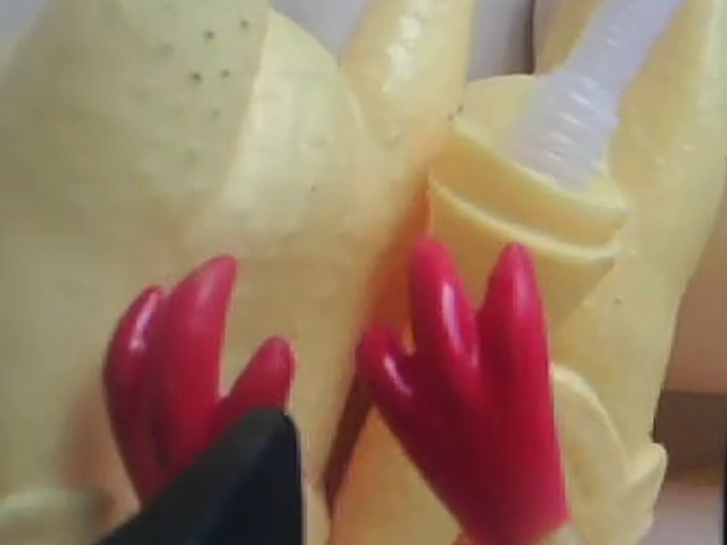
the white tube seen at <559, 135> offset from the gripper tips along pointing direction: 3.1in
